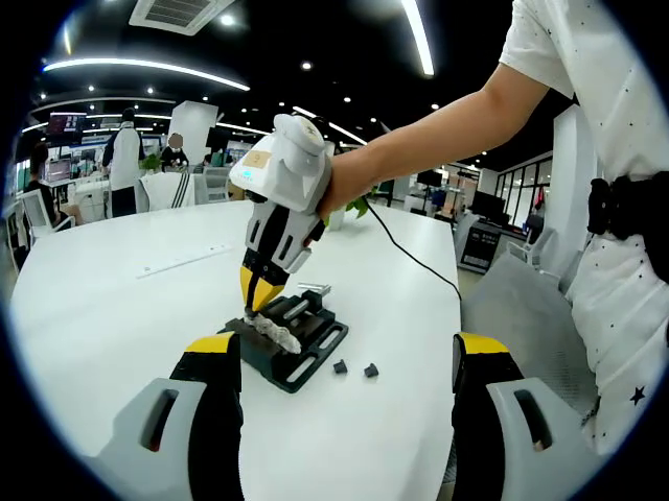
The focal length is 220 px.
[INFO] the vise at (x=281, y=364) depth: 8.5 inches.
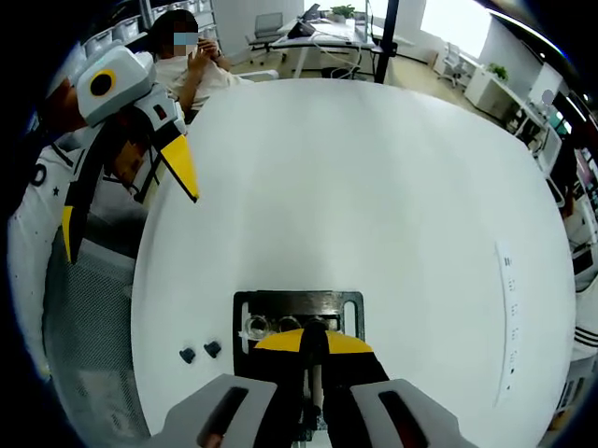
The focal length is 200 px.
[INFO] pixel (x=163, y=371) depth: 6.4 inches.
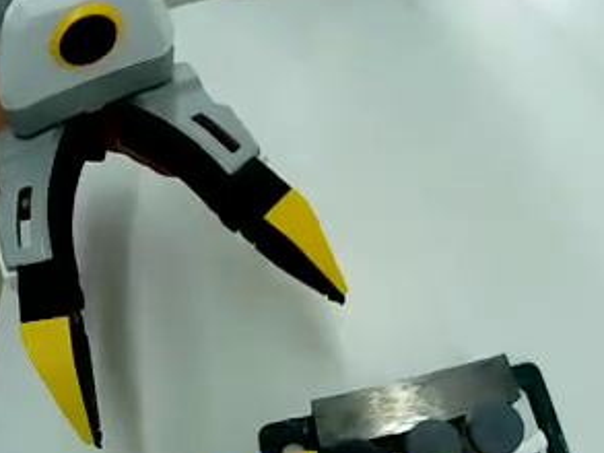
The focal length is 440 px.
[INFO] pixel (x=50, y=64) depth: 5.3 inches.
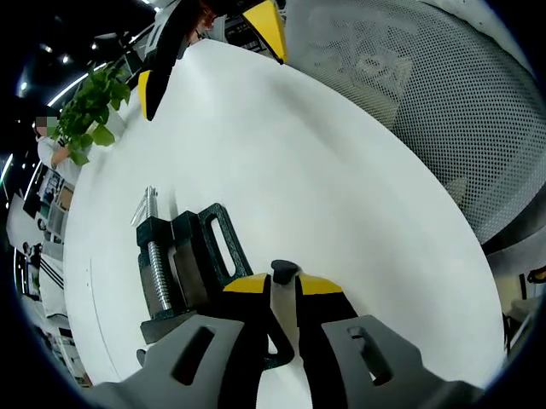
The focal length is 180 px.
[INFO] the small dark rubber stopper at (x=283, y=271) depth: 4.6 inches.
